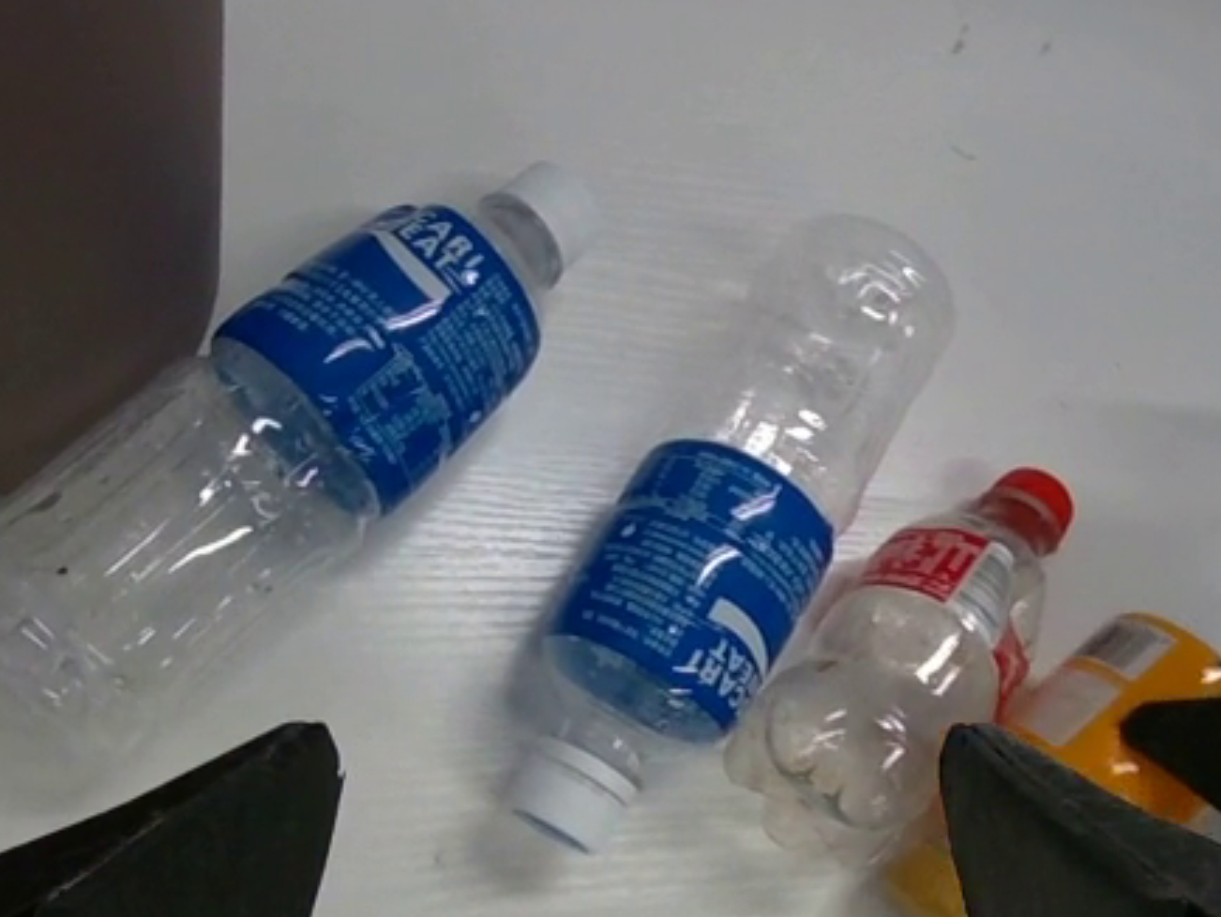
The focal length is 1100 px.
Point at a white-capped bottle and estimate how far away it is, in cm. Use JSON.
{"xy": [699, 580], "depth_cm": 29.4}
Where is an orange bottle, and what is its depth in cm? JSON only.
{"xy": [1140, 659], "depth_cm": 33.3}
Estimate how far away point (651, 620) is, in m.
0.290
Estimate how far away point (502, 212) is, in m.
0.321
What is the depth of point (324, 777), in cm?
14.6
